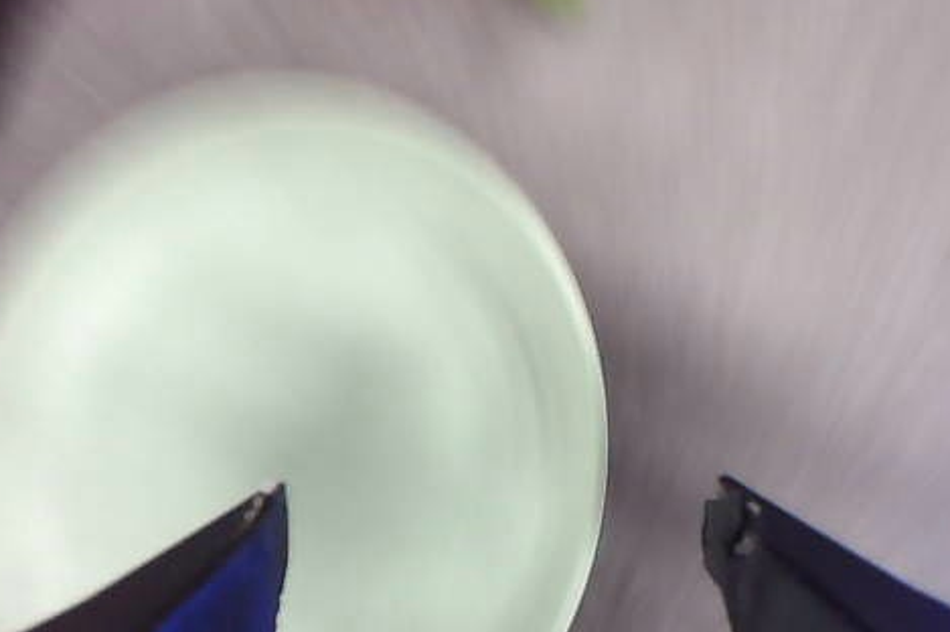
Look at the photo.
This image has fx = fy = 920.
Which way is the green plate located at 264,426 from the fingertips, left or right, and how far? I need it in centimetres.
Left 7.3 cm.
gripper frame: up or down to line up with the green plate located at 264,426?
Down.
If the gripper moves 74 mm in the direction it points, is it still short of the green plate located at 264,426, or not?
Yes.
